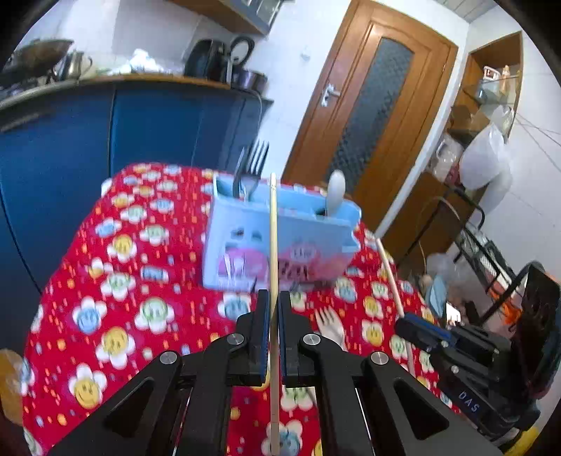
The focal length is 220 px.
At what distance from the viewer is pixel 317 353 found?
2.80 inches

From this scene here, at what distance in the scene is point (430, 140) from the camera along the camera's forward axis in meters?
1.133

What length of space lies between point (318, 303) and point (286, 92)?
1563 mm

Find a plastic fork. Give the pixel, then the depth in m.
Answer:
[330,321], 0.233 m

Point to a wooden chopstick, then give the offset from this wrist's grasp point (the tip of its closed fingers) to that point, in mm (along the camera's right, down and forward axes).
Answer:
(274, 225), offset (-1, -45, 18)

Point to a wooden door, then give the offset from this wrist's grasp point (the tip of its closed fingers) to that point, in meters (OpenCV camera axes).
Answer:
(372, 116), offset (0.671, -0.897, 1.088)

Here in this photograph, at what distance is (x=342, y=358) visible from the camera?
0.067 meters

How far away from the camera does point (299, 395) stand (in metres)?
0.163

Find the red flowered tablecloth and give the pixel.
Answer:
(133, 281)

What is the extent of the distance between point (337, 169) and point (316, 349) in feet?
5.214

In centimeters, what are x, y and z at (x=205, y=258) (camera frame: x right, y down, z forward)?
(-7.6, 2.0, 22.6)

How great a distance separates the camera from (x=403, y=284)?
14.22 inches

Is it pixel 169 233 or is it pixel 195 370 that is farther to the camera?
pixel 169 233

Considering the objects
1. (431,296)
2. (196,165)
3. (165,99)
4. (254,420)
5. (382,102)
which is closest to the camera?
(254,420)

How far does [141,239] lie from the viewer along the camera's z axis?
24.9 centimetres

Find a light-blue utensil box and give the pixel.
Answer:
[281,242]

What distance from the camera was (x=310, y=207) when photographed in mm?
276

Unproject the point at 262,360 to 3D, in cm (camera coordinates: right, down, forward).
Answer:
(-0.5, 4.5, 7.2)

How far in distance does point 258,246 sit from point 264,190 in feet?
0.235

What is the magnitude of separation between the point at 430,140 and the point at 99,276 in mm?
1779

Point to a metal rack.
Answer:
(491, 253)

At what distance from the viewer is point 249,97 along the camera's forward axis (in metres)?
1.089

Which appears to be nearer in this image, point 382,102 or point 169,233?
point 169,233
